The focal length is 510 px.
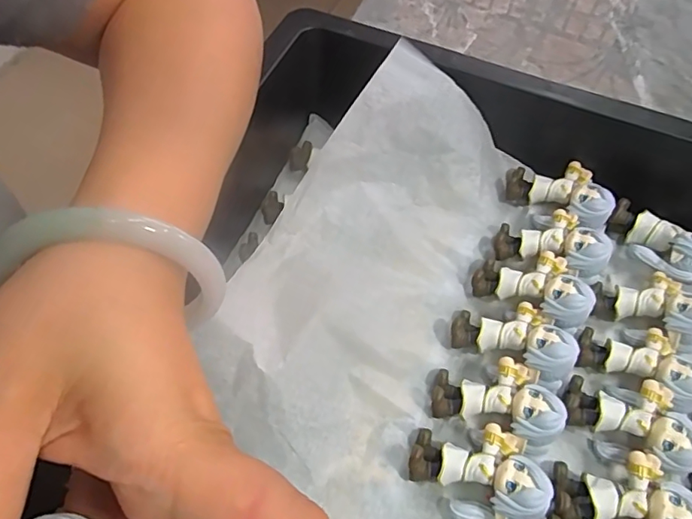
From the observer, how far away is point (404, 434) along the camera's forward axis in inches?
10.02

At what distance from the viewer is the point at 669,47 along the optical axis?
18.43 inches

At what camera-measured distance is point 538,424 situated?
0.236 metres

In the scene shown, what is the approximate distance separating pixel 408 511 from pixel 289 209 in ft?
0.549

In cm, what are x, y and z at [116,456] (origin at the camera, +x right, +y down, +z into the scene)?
(-4.7, 4.1, 10.5)

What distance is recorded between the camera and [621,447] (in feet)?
0.791

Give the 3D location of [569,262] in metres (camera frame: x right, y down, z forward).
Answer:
(0.126, 0.002, 0.285)

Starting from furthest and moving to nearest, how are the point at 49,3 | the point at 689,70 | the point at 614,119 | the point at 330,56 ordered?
the point at 689,70
the point at 330,56
the point at 614,119
the point at 49,3

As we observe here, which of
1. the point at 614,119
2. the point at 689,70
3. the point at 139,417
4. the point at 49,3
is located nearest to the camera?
the point at 139,417

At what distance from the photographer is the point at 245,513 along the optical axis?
10.2 cm

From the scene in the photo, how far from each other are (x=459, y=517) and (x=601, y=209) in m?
0.190

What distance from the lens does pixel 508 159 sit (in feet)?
1.120

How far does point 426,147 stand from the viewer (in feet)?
1.010

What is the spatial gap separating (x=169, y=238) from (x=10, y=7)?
137 mm

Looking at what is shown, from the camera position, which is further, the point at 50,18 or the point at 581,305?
the point at 581,305

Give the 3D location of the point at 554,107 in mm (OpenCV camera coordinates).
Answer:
(124, -90, 299)

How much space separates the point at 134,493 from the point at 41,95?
51.6cm

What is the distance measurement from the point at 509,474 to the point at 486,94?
0.699 ft

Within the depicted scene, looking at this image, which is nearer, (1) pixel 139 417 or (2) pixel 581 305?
(1) pixel 139 417

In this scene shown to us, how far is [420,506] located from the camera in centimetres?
24.2

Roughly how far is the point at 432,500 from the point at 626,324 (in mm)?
150

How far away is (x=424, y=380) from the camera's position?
0.892 ft

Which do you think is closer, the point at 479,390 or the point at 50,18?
the point at 50,18
